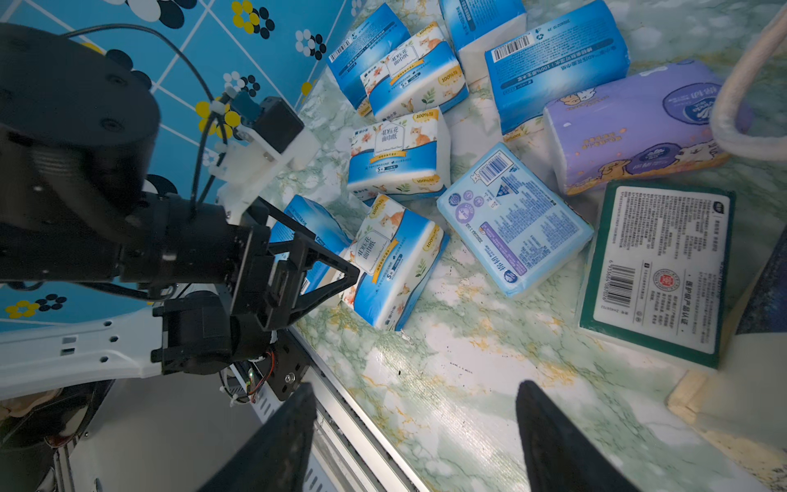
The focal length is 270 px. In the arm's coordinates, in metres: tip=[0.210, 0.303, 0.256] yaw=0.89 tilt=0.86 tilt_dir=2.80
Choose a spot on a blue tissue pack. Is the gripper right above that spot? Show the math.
Blue tissue pack: pixel (520, 229)
Going straight down, the gripper lands at: (489, 360)
Offset right in the picture ~ 0.047 m
Offset up in the picture ~ 0.118 m
Picture right, in the arm's axes = (cos(yaw), sin(yaw)) = (cos(0.89), sin(0.89)) = (0.629, 0.777)
Picture up, in the arm's axes = (-sin(yaw), cos(yaw)) = (-0.777, 0.629)
Move = offset right * picture right + offset up * picture up = 0.047 * (0.629, 0.777) + 0.118 * (-0.777, 0.629) = (-0.062, 0.111) m
New position = tip + move = (0.210, 0.303) + (-0.062, 0.111) = (0.148, 0.414) m
Distance to move = sqrt((-0.062)**2 + 0.111**2) = 0.127 m
Lined up (within 0.02 m)? 0.127 >= 0.02, so no
